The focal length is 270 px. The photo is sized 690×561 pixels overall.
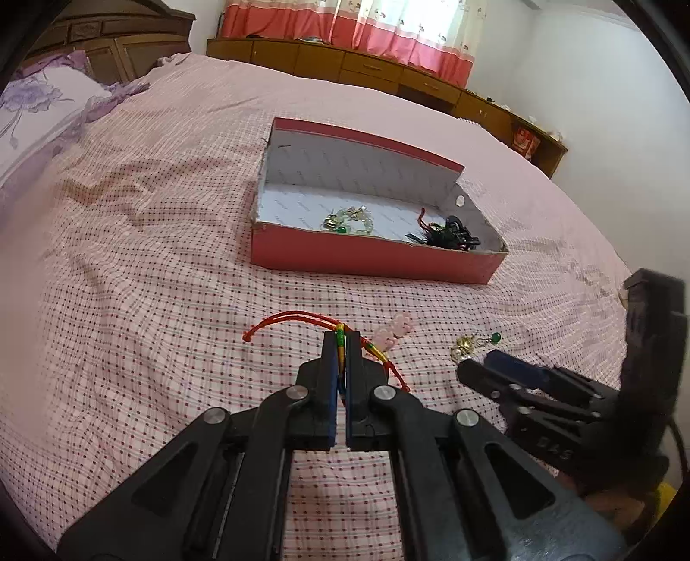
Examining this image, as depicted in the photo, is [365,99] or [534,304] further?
[365,99]

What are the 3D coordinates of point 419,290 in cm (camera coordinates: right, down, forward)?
(7.2, 1.3, 23.5)

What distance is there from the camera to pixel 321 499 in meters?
0.103

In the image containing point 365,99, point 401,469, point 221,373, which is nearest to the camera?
point 401,469

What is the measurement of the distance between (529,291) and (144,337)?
0.412 metres

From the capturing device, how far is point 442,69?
1.849 metres

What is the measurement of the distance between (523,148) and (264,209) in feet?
7.830

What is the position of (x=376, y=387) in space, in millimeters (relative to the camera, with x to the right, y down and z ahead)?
(11, 35, 78)

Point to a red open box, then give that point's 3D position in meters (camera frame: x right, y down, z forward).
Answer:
[375, 257], at (0.029, -0.015, 0.218)

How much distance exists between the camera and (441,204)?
1.244 feet

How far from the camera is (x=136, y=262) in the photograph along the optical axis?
173 millimetres

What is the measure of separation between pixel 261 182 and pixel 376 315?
15.7cm

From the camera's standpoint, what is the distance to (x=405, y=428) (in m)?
0.061

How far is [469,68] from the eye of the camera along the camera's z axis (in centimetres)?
174.0

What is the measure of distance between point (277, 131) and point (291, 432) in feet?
0.993

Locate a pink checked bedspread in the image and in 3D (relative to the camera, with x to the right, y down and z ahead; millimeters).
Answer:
[151,281], at (-147, 4, 167)

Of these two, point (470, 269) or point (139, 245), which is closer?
point (139, 245)

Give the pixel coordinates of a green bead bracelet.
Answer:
(354,220)

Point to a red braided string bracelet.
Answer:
(313,321)

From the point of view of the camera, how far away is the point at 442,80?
1.747m

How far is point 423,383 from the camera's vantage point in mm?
168
